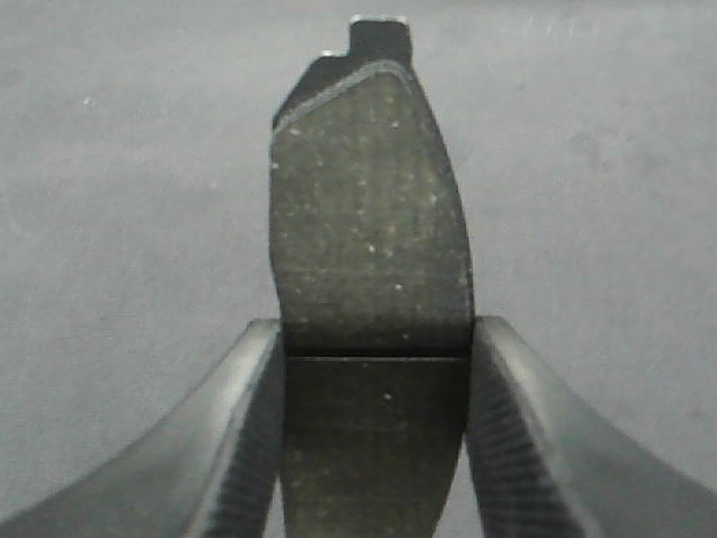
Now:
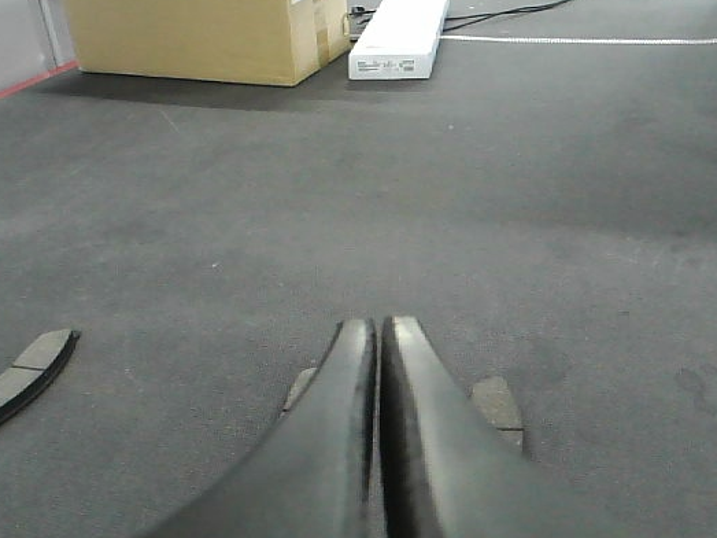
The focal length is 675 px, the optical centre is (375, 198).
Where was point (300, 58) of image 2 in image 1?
out of view
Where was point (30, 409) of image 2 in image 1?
out of view
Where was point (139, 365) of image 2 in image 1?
[24, 218]
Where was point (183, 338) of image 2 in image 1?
[67, 183]
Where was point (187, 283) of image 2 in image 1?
[60, 124]
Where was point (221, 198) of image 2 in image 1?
[80, 25]
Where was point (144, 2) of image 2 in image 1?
out of view
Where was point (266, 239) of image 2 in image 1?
[140, 64]
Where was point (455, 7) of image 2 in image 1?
out of view
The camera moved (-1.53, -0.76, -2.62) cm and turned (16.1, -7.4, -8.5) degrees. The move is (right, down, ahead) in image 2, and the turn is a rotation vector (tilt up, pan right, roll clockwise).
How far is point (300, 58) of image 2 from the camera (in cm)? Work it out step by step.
Match in image 1: out of view, so can't triangulate
Estimated depth ≈ 115.7 cm
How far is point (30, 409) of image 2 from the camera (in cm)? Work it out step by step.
Match in image 1: out of view, so can't triangulate
Estimated depth ≈ 49.8 cm
